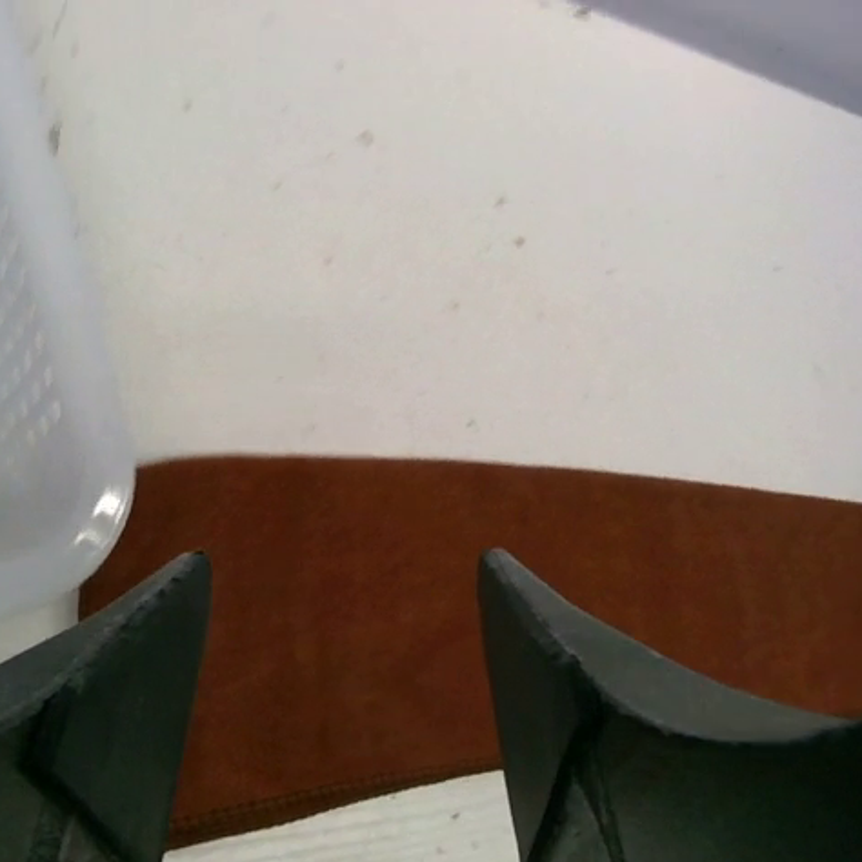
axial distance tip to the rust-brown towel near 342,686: 41 mm
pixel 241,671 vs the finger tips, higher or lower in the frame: lower
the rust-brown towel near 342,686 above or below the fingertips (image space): below
